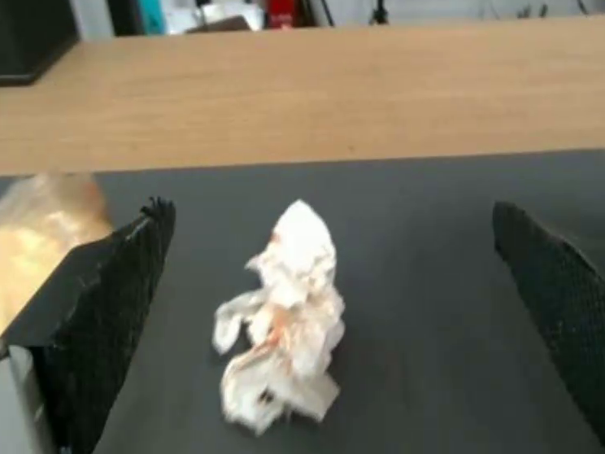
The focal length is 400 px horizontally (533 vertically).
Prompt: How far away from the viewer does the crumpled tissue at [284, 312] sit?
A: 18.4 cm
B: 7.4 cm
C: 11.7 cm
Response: A

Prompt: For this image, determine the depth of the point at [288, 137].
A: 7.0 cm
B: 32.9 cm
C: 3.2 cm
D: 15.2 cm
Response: B

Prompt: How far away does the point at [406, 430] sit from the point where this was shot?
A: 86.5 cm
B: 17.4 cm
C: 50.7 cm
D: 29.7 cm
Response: B

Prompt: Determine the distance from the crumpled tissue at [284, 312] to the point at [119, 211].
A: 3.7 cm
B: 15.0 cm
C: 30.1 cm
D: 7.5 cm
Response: B

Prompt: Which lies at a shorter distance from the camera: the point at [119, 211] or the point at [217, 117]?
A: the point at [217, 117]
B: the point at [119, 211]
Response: B

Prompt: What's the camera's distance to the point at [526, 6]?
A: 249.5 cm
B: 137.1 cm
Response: A

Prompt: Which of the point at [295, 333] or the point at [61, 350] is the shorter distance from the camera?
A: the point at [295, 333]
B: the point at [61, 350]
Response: B

